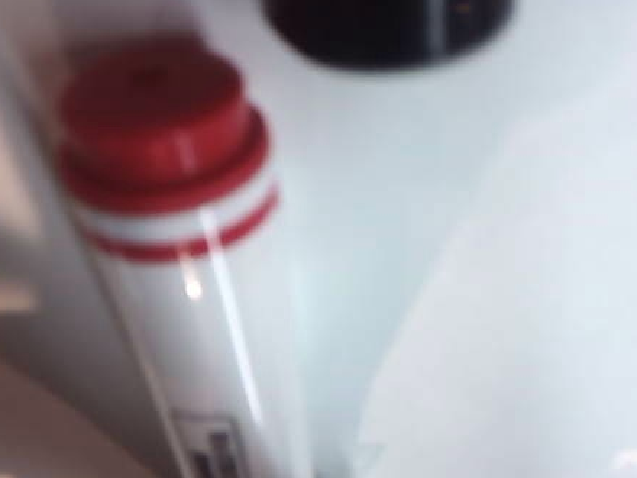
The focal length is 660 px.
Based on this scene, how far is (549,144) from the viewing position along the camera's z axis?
0.062 metres

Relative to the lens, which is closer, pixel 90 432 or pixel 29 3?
pixel 29 3

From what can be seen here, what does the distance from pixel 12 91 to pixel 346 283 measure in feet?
0.123

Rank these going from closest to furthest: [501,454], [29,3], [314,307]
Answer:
1. [29,3]
2. [314,307]
3. [501,454]

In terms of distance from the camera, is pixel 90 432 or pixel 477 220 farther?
pixel 90 432

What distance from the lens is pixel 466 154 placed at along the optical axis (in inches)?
2.44

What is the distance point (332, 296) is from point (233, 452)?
2.0 centimetres

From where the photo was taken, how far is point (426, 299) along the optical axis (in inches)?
2.97

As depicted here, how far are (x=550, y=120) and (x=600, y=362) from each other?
3.9 cm

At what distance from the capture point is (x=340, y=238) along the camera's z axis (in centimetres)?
6.9

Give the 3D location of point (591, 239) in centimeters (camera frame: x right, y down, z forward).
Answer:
(2.9, 0.0, 7.0)

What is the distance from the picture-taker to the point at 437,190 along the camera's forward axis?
6.5 cm

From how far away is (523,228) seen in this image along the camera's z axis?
0.224 feet

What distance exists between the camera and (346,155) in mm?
62

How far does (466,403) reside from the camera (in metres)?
0.088

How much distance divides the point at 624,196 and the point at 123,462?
7.7 centimetres

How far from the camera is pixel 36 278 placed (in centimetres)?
7.4

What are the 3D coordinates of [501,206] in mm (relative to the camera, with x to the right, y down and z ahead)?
(19, -3, 66)

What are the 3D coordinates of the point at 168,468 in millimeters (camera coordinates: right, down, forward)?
(-22, 34, 99)

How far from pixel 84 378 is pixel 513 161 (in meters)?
0.059

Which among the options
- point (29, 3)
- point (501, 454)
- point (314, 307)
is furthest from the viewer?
point (501, 454)

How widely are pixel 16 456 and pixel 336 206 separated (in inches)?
2.53

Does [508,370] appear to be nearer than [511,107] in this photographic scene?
No
